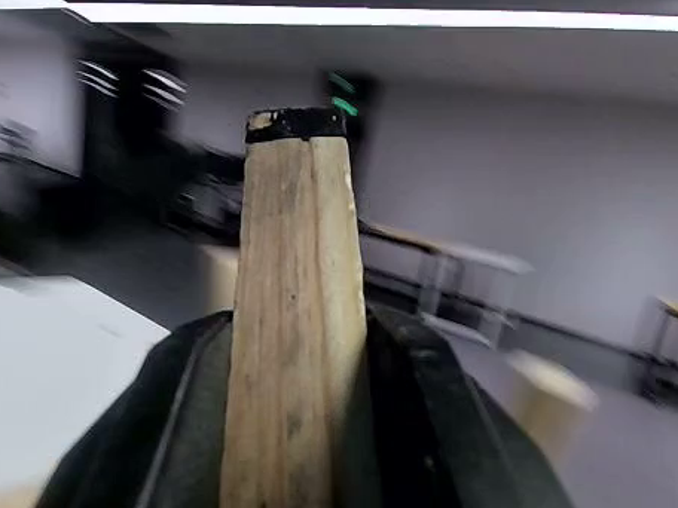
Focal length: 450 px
Which is nearest the camera out of the spot at pixel (x=159, y=378) and the spot at pixel (x=271, y=165)?
(A) the spot at pixel (x=271, y=165)
(B) the spot at pixel (x=159, y=378)
B
Tell me the distance from the viewpoint to the spot at pixel (x=168, y=425).
(A) 6 cm
(B) 3 cm
(C) 11 cm
(D) 2 cm
A
What distance is the spot at pixel (x=265, y=173) from the camera at?
(A) 11 cm
(B) 15 cm
A
is the spot at pixel (x=423, y=389) further away than 5 cm from cam
(A) Yes
(B) No
A
How far is the spot at pixel (x=351, y=248) from where the picture was taken?
(A) 6 cm
(B) 25 cm
(C) 16 cm
(D) 10 cm
D
How far from the camera would you say the spot at pixel (x=363, y=302) is?
(A) 31 cm
(B) 9 cm
(C) 14 cm
(D) 20 cm
B
